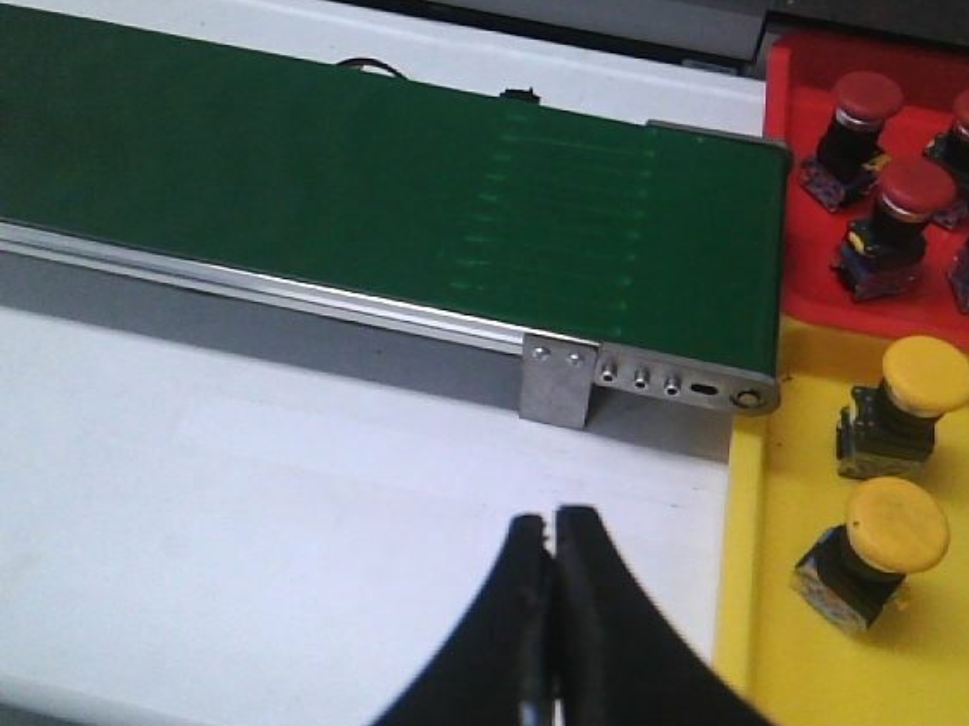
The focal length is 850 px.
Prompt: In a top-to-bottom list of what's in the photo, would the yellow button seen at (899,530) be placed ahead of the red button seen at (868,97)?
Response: No

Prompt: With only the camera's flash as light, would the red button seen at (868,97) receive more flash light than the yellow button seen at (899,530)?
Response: No

